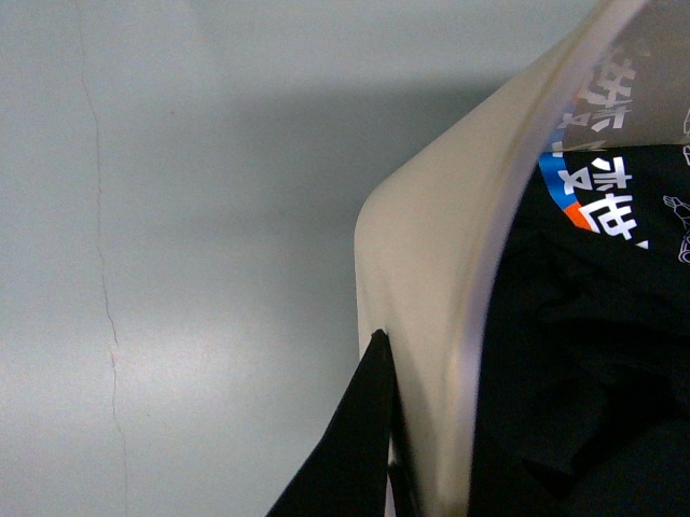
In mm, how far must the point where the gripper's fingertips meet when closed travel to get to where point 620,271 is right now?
220

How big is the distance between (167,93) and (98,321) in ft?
0.59

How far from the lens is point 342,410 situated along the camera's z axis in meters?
0.07

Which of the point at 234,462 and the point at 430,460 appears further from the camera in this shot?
the point at 234,462

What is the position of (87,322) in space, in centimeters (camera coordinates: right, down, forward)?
(-19.4, 4.4, 32.3)

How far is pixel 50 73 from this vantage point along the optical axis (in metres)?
0.32

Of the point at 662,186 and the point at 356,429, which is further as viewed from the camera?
the point at 662,186

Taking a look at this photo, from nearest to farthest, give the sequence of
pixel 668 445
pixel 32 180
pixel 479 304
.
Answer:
pixel 479 304
pixel 668 445
pixel 32 180

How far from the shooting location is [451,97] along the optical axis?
335 mm

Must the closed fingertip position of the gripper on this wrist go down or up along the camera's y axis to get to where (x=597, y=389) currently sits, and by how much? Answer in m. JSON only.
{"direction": "down", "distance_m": 0.057}

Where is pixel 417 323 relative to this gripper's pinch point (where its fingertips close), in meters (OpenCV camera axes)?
(0.003, -0.008, -0.025)

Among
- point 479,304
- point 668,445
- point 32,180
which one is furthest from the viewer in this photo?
point 32,180

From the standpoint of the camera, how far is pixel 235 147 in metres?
0.33

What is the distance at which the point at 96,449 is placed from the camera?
1.065 ft

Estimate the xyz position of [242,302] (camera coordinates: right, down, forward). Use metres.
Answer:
(-0.078, 0.029, 0.329)

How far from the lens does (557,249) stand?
0.864 feet

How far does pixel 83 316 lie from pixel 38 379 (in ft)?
0.19

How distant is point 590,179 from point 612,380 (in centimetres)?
12.2

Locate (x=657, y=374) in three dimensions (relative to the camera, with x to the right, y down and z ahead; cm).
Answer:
(18.5, 6.5, 25.3)

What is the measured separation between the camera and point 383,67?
0.33m

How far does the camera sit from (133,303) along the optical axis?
32.5cm

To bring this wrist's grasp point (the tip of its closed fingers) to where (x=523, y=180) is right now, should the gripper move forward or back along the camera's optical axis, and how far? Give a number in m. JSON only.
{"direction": "back", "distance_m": 0.042}

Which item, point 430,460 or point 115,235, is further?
point 115,235

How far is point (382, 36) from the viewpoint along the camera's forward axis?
332mm

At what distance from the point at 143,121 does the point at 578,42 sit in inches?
13.02

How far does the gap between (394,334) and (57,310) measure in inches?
12.77

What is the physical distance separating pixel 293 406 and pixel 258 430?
3.3 centimetres
